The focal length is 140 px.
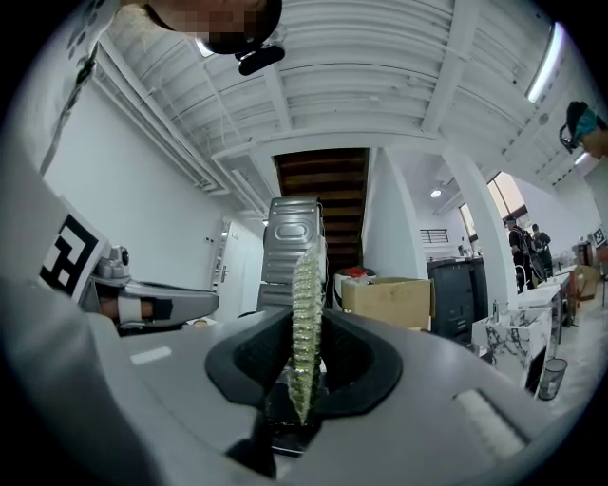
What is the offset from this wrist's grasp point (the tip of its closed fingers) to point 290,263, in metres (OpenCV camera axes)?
(-0.130, 0.145, 1.056)

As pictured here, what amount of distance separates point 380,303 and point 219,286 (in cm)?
258.3

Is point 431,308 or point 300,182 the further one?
point 300,182

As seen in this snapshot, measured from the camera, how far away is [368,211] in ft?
6.954

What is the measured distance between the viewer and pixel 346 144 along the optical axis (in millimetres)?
1423

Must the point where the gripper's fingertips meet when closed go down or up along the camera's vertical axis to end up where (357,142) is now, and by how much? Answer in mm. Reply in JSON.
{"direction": "up", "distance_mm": 1132}

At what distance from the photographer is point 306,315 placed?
90mm

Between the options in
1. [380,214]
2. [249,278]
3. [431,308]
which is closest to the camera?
[431,308]

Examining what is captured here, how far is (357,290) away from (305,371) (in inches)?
31.08

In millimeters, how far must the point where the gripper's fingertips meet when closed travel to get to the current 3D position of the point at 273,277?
1102

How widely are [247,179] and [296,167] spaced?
0.799m

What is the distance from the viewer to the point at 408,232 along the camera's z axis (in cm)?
108.7

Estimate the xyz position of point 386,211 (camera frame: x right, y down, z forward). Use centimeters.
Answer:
(93.1, -33.2, 154.9)

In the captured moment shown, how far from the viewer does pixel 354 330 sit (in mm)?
68

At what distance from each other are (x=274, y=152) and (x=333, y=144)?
0.708m

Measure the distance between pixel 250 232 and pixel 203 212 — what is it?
1.376 meters

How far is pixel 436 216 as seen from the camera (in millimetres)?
2984

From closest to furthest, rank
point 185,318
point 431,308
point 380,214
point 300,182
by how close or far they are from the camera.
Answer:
point 185,318, point 431,308, point 380,214, point 300,182

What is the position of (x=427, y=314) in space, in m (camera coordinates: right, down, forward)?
(0.741, 0.466, 0.672)

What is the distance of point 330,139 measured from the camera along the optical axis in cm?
137.2

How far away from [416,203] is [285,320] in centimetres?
363.5

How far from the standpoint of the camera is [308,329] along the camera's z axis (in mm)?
86

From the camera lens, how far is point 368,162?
163.8 cm

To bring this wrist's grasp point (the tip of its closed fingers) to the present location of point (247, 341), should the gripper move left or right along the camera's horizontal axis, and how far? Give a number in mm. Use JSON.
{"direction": "left", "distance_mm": 21}

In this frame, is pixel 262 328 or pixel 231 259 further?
pixel 231 259

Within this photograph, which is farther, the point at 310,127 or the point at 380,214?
the point at 380,214

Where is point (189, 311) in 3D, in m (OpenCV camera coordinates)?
(-0.115, 0.071, 0.109)
